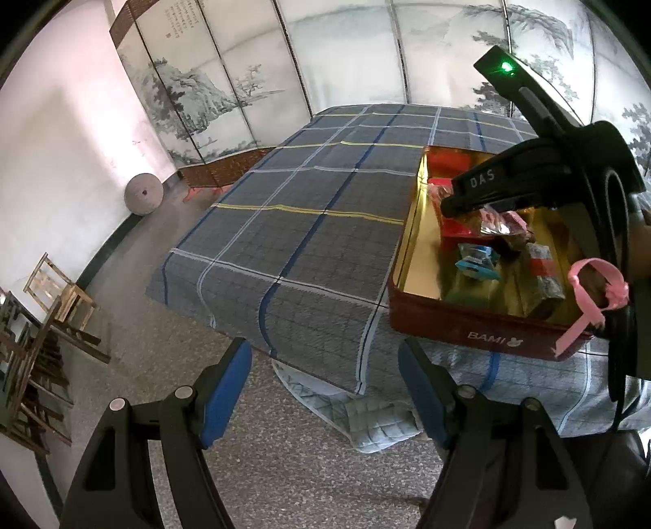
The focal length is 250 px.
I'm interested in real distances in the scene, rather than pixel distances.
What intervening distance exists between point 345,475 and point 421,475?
224mm

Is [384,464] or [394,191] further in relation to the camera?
[384,464]

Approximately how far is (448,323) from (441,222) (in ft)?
0.424

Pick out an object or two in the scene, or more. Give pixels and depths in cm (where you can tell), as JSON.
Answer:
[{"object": "checked cloth", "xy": [309, 211], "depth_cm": 31.4}, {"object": "red tin", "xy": [468, 331], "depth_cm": 14.8}, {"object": "round stone disc", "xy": [143, 193], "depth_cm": 205.0}, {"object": "painted folding screen", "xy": [325, 53]}]

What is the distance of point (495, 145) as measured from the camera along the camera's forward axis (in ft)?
1.141

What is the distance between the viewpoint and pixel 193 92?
113.9 centimetres

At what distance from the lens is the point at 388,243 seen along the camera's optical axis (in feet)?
0.811

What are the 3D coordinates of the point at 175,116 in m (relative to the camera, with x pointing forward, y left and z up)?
(1.304, 1.087, 1.164)

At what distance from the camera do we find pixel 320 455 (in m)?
0.621

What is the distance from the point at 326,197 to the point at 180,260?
226 millimetres

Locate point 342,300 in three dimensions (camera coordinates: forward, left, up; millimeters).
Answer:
(217, -16, -21)

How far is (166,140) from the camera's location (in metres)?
1.571

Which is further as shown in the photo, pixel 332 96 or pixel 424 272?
pixel 332 96

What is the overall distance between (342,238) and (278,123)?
1324mm

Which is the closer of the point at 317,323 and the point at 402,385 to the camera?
the point at 402,385

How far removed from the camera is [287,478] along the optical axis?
1.918 ft

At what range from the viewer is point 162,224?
1939 millimetres

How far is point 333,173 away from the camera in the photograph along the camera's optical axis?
368 mm
